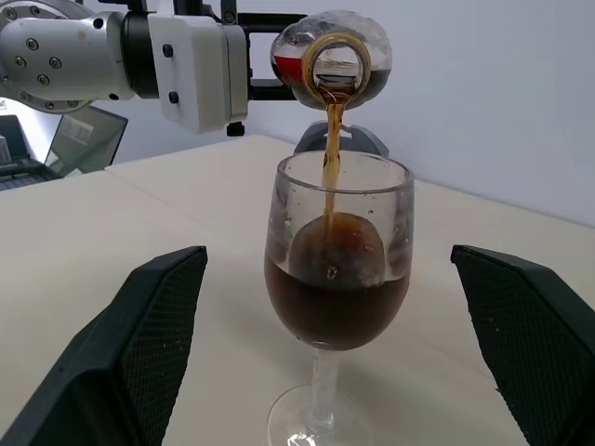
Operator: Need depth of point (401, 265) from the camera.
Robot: Looks like 159 mm.
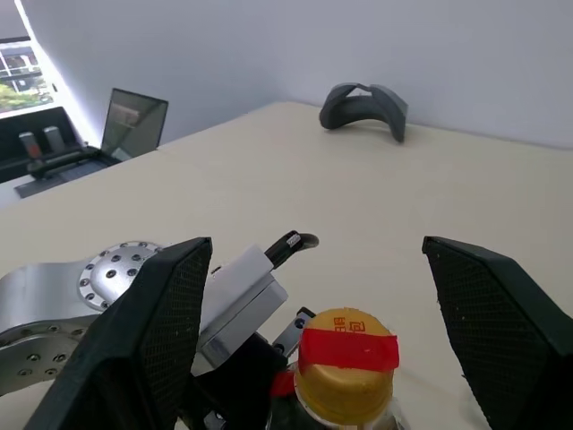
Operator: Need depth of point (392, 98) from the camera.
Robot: Looks like 594 mm.
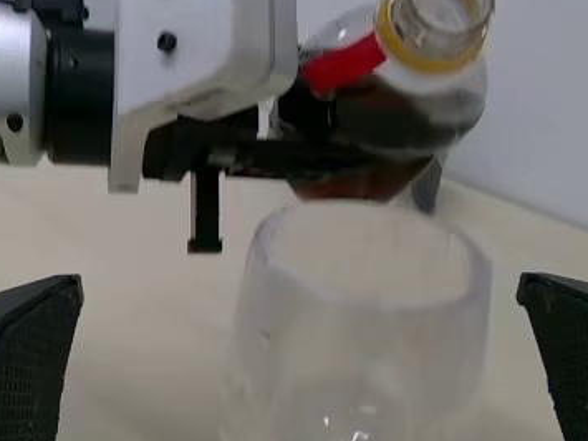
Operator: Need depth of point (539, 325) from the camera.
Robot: Looks like 103 mm.
